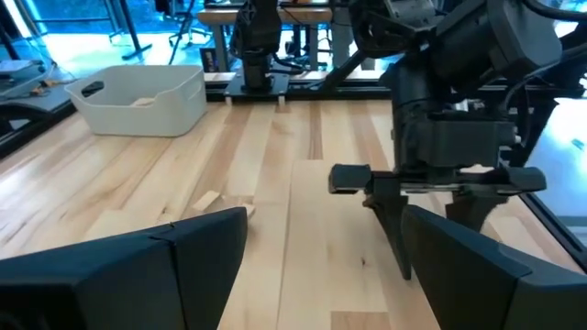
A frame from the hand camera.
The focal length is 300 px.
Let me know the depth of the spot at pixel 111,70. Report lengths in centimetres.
56.5

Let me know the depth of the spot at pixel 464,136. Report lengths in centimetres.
21.5

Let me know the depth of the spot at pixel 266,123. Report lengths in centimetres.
52.9

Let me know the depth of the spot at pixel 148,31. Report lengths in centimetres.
397.2

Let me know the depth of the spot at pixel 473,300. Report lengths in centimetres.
6.9

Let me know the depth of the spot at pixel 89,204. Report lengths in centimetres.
36.3

